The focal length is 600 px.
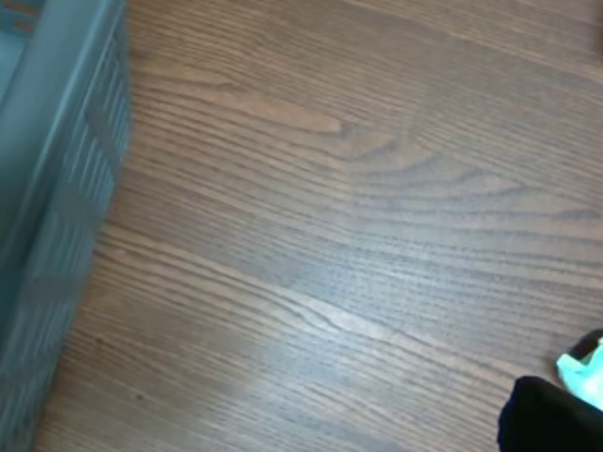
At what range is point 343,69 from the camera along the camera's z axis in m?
0.43

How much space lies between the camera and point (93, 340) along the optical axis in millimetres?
380

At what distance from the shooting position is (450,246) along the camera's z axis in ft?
1.38

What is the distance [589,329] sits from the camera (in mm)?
428

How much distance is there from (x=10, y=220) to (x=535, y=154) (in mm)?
380

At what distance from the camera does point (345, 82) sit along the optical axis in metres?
0.42

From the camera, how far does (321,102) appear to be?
16.58 inches

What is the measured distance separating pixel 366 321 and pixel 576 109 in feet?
0.69

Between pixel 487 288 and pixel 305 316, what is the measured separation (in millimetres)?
123

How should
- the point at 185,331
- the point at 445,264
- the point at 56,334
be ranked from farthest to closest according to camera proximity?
the point at 445,264 > the point at 185,331 > the point at 56,334

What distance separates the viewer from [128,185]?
0.40 m

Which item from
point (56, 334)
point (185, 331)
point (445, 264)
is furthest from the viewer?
point (445, 264)

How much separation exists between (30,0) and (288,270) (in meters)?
0.23

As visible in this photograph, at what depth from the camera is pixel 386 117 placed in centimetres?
42.6

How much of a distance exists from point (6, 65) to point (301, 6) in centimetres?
21.0

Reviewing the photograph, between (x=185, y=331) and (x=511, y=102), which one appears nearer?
(x=185, y=331)

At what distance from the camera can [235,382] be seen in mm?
391

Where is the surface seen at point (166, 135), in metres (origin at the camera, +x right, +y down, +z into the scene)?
(-0.093, -0.062, 0.402)

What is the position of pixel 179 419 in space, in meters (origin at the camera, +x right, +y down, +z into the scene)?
(-0.079, 0.124, 0.383)

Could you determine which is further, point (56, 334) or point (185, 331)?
point (185, 331)

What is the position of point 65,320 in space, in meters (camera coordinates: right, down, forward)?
(-0.144, 0.058, 0.352)

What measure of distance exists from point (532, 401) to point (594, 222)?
0.38 m

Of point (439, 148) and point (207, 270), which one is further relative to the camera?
point (439, 148)
